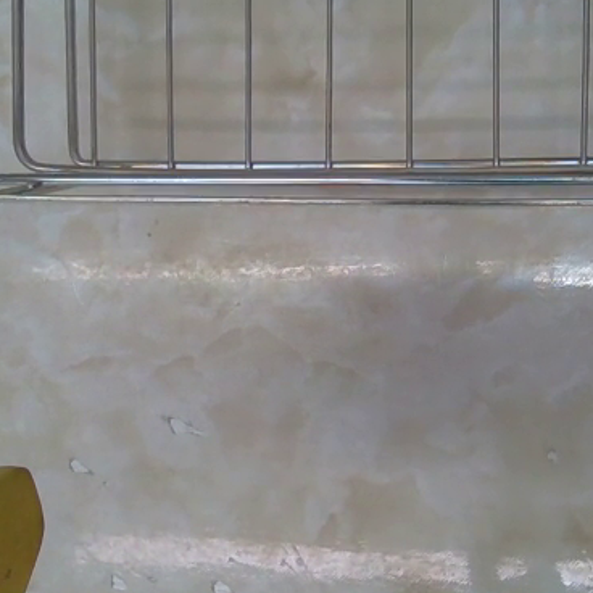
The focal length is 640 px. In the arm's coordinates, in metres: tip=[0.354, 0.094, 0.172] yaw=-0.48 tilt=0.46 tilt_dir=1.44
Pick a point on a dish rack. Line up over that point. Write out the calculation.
Dish rack: at (329, 28)
Where the gripper would land: (414, 341)
Gap right in the image ≈ -0.033 m
Gap up in the image ≈ 0.125 m
Image right, in the arm's axes = (cos(yaw), sin(yaw)) = (cos(-0.48), sin(-0.48)) = (0.887, -0.462)
Image up, in the arm's axes = (-sin(yaw), cos(yaw)) = (0.462, 0.887)
Move = gap right × image right + gap up × image up = -0.033 × (0.887, -0.462) + 0.125 × (0.462, 0.887) = (0.028, 0.126) m
New position = tip + move = (0.354, 0.094) + (0.028, 0.126) = (0.382, 0.220) m
Distance to move = √(0.028² + 0.126²) = 0.129 m
Lined up before the move (within 0.02 m)? 0.129 ≥ 0.02, so no
